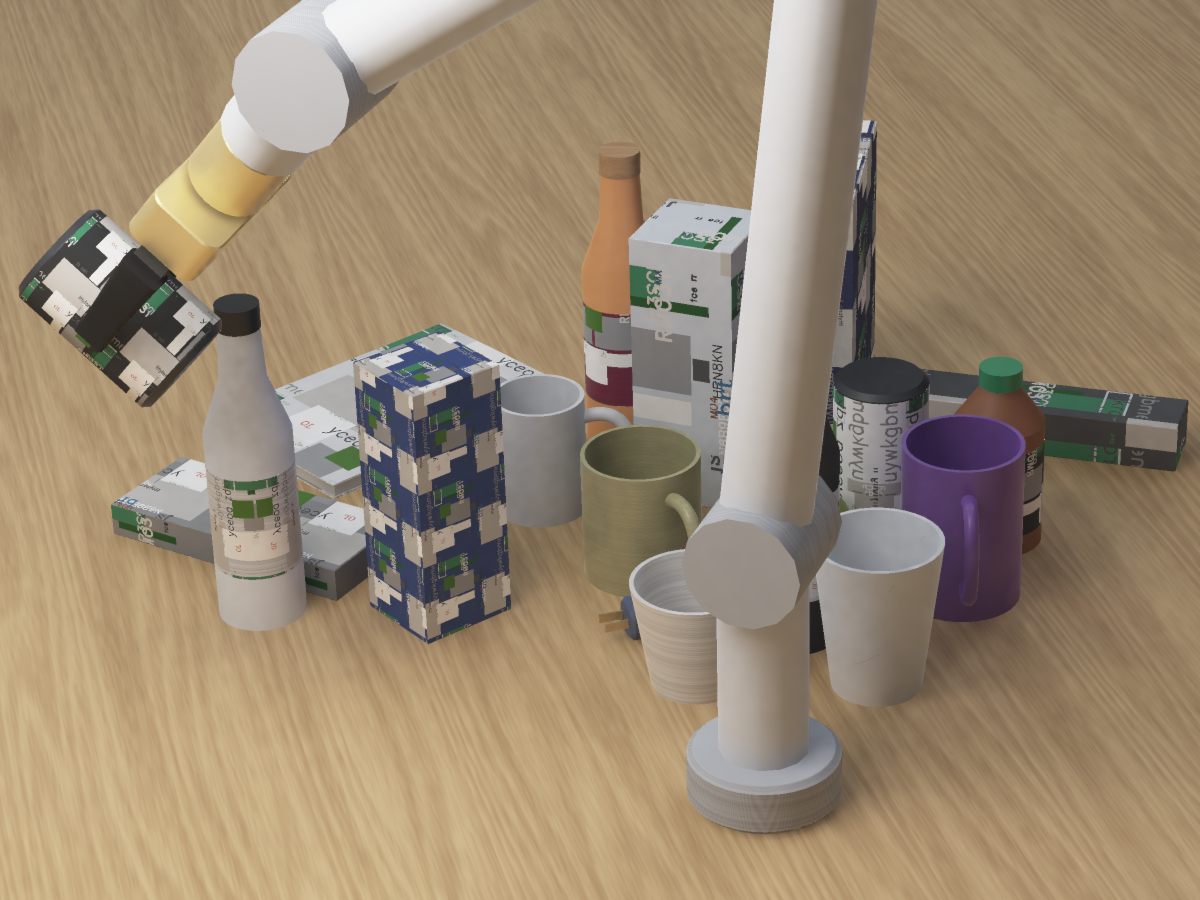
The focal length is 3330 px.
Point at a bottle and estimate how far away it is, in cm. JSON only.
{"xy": [251, 481], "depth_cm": 219.6}
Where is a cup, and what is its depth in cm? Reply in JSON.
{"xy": [880, 604], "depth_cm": 209.6}
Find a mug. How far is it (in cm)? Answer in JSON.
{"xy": [546, 447], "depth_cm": 233.5}
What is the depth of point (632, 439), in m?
2.305
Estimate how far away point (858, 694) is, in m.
2.142
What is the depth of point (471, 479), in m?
2.198
